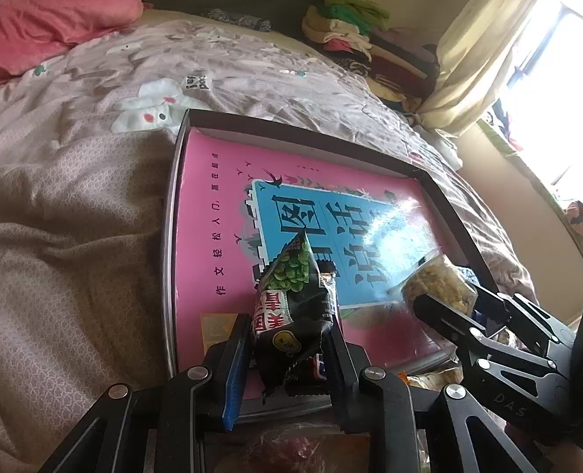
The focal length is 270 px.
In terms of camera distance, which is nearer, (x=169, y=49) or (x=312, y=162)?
(x=312, y=162)

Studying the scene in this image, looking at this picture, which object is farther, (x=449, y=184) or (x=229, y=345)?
(x=449, y=184)

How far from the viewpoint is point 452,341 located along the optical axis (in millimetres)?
134

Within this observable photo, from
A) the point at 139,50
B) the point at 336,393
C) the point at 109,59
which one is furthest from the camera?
the point at 139,50

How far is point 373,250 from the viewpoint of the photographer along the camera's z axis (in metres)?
0.22

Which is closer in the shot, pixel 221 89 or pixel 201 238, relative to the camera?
pixel 201 238

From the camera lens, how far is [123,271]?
0.12 meters

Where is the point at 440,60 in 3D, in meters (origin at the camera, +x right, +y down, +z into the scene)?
(1.049, -1.267, 1.388)

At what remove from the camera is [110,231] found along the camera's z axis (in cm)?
12.3

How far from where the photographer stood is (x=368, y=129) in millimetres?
482

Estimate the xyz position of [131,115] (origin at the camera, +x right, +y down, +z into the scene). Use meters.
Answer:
(-0.145, -0.114, 0.197)

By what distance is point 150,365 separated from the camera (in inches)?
4.05

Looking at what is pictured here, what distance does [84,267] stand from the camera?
11.6 centimetres

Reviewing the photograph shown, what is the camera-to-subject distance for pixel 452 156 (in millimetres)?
1265

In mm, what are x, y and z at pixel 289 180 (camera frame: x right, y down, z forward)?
(-2, -50, 234)

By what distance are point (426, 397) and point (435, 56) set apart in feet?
7.26

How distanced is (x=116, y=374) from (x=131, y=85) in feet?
0.99

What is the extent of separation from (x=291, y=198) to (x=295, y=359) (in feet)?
0.48

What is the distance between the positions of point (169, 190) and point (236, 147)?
0.11 metres

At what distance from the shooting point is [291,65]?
2.053 ft

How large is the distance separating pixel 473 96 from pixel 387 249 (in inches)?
67.75

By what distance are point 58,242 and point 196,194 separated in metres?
0.10

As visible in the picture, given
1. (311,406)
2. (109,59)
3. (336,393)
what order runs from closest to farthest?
(336,393), (311,406), (109,59)
